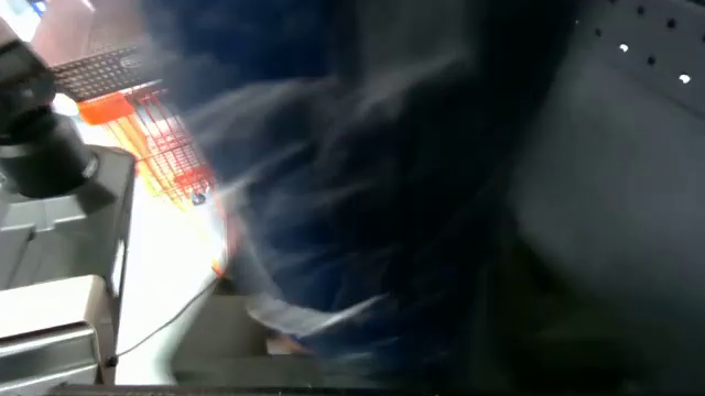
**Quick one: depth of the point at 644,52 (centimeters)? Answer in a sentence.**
I'd say 26.1 cm.

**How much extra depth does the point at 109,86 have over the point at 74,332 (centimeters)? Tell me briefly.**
Estimated 30.1 cm.

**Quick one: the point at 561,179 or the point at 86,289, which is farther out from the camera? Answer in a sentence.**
The point at 86,289 is the farther one.

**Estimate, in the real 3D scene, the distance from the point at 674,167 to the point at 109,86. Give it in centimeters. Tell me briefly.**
Estimated: 74.2 cm.

